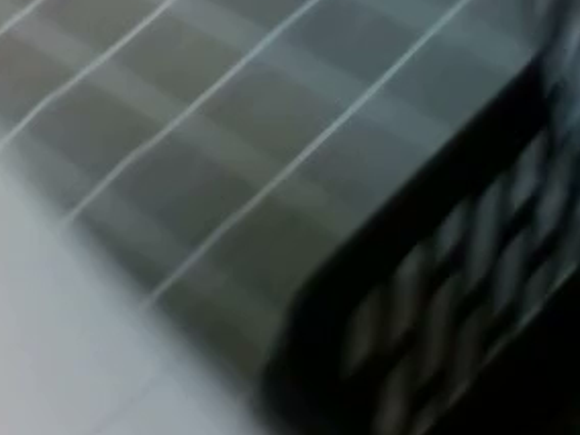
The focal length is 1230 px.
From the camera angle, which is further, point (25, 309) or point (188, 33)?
point (188, 33)

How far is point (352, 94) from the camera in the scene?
0.387 meters

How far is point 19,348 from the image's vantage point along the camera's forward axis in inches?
9.75

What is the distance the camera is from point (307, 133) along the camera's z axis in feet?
1.250

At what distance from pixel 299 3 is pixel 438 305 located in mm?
174

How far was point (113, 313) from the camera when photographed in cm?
24.8

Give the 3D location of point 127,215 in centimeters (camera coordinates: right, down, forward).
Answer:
(-4.9, -0.1, 37.6)

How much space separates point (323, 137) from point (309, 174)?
0.58 inches

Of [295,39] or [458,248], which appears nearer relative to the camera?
[458,248]

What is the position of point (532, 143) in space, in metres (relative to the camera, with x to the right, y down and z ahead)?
(0.054, -0.016, 0.274)

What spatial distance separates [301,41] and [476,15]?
0.057 metres

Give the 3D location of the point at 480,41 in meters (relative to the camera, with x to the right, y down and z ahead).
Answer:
(0.060, -0.055, 0.388)

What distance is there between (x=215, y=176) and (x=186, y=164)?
0.038 ft

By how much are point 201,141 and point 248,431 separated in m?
0.175

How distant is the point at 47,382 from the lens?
24.1 centimetres

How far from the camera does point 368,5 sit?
0.408 meters

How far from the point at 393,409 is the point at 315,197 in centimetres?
10.9

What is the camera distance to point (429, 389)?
27.3cm

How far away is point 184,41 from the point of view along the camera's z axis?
0.416 m

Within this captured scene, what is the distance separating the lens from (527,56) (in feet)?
1.251
